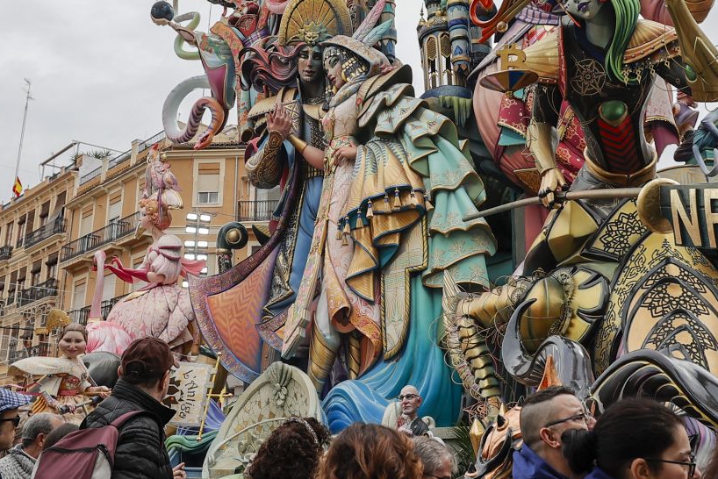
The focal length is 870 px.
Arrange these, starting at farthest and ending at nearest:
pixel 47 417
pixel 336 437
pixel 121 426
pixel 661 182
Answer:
1. pixel 661 182
2. pixel 47 417
3. pixel 121 426
4. pixel 336 437

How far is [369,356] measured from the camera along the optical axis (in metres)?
10.3

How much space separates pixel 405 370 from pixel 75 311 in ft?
70.7

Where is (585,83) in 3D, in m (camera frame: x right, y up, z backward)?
(1.76, 1.22, -6.62)

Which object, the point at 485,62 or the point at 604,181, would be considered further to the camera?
the point at 485,62

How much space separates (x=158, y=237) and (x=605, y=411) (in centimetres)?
1299

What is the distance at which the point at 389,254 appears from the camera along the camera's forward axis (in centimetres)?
1033

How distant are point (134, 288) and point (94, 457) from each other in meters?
12.5

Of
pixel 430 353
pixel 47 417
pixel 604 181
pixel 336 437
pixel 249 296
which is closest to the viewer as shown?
pixel 336 437

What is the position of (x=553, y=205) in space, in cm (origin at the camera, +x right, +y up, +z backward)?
(163, 29, -721)

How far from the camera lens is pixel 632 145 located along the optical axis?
6820 mm

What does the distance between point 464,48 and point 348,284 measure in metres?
3.71

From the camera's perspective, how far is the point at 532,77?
7.60m

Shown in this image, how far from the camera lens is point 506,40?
1055 cm

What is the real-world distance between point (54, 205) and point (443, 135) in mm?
26039

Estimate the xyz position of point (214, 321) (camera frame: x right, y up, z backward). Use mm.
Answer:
(-2122, -1184, -13041)

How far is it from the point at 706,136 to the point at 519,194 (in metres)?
2.36

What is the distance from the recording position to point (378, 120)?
10.7m

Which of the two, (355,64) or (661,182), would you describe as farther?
(355,64)

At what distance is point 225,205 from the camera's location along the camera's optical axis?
90.7ft

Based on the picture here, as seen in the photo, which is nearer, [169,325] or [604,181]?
[604,181]

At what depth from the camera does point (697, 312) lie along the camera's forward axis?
6.14 metres

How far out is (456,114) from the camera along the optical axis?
11.0m
